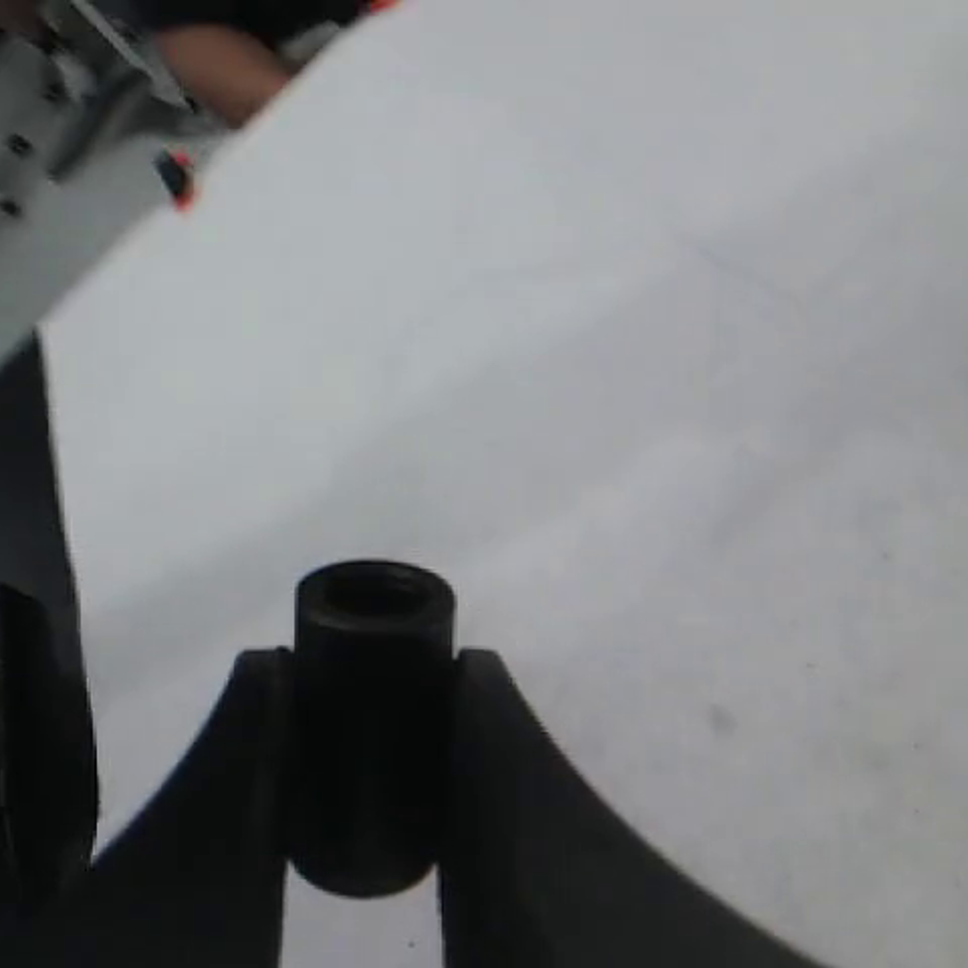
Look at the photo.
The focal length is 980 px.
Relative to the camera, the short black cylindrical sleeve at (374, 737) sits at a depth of 0.10 m.
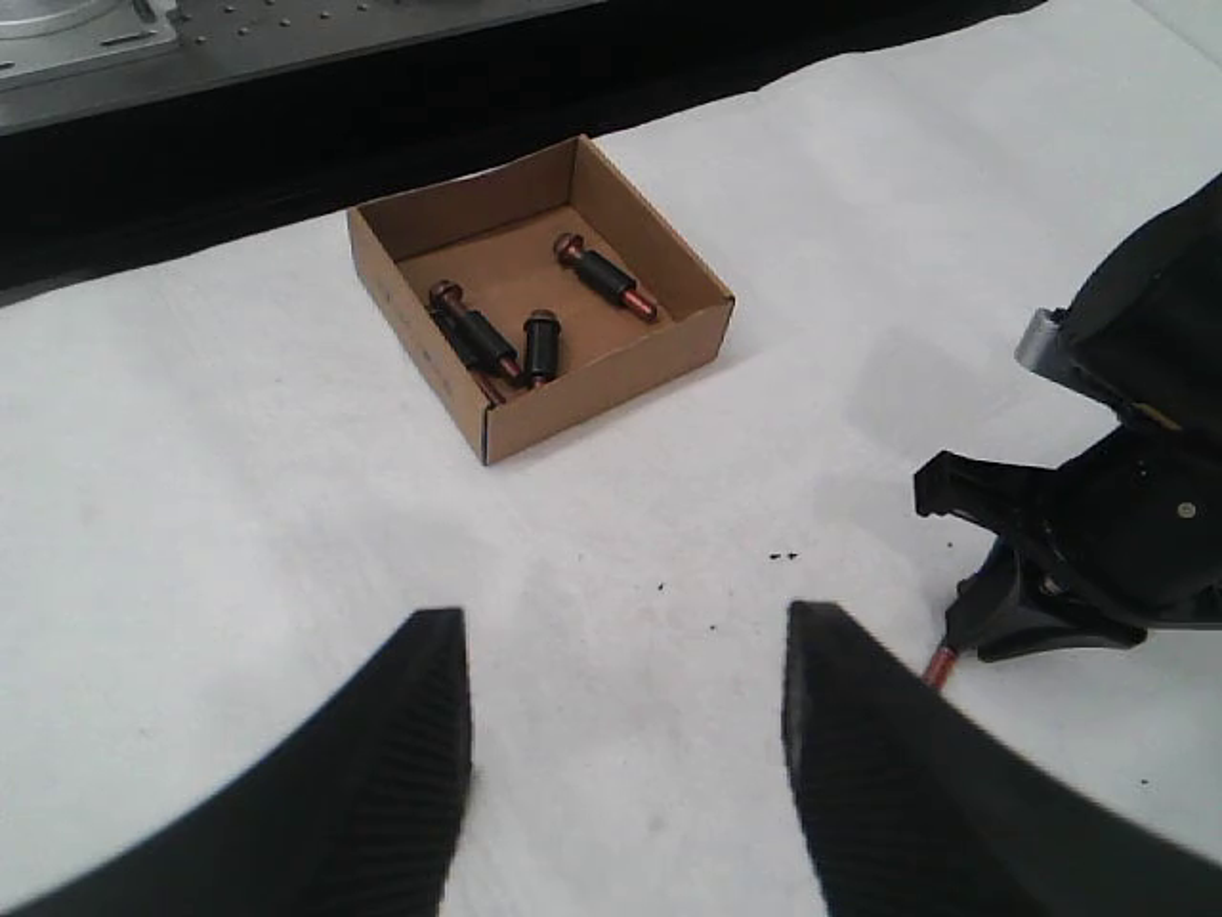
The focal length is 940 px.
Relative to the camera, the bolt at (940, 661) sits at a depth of 0.43 m.
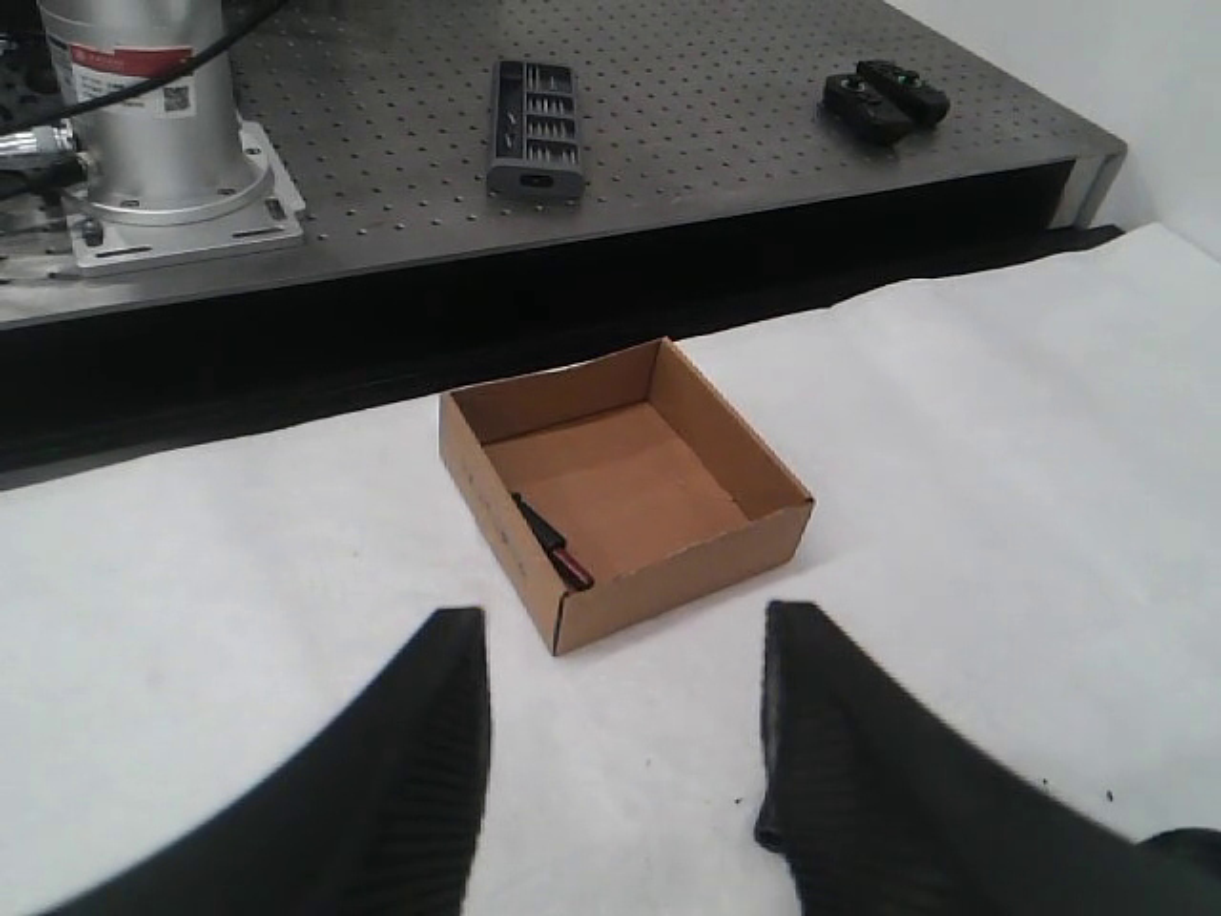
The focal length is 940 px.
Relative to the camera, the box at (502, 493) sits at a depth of 0.46 m.
